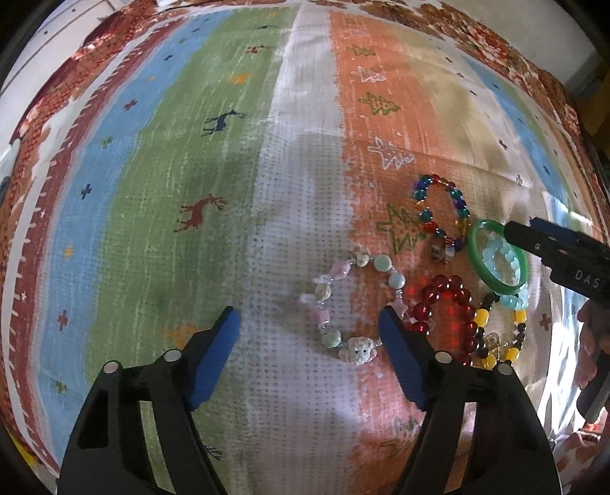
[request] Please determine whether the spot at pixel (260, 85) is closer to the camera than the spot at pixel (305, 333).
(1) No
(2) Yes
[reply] 1
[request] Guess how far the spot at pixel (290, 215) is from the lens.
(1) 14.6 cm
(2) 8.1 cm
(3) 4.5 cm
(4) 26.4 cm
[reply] 1
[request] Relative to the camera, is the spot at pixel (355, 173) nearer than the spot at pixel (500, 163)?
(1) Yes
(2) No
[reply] 1
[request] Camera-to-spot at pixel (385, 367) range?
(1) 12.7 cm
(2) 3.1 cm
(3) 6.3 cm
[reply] 1
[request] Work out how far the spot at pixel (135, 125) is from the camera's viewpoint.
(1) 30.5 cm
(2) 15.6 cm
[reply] 2
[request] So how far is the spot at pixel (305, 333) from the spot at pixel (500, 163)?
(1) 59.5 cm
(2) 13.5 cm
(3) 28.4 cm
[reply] 3
